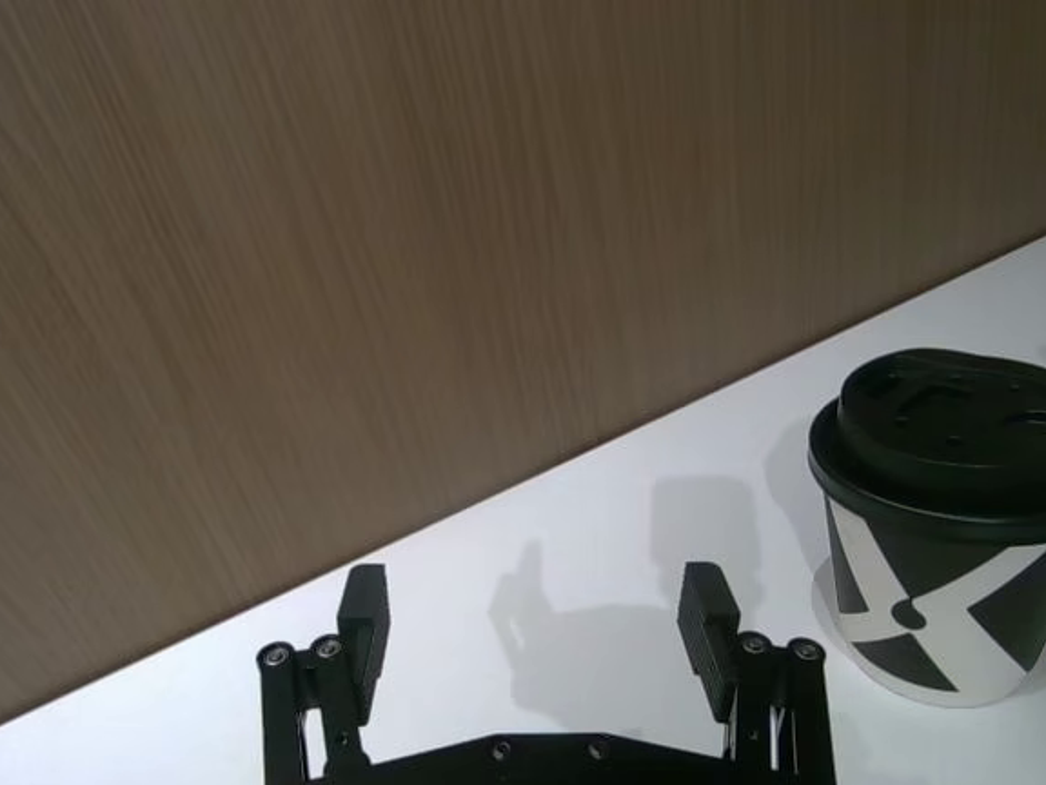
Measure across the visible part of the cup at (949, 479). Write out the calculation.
Physical span ≈ 12.4 cm
Endpoints: (949, 351), (949, 704)
Apparent span = 704 - 351 = 353 px
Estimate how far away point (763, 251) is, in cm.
46.0
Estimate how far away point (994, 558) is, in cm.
20.4
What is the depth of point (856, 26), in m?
0.424
